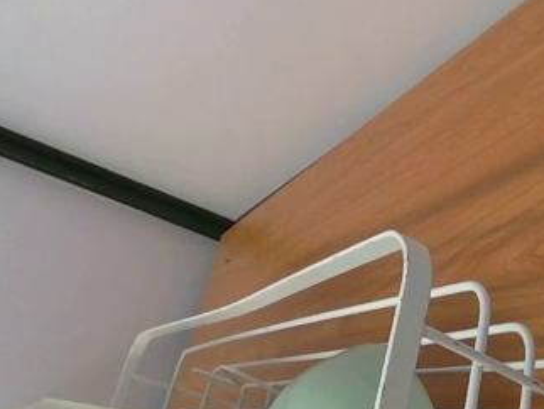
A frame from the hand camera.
Find the distance between point <365, 115> and the camera.
around 61.9 centimetres

Is the gap between the camera and point <473, 342> smaller than 51 centimetres? (Y/N)
Y

Roughly how far is point <228, 43> from point <267, 5> in the actual scene?
around 6.8 centimetres

